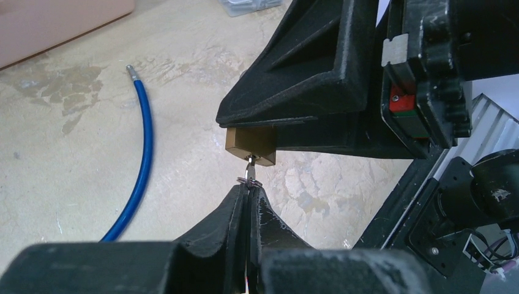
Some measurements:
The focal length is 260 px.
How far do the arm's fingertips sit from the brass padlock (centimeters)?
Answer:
3 cm.
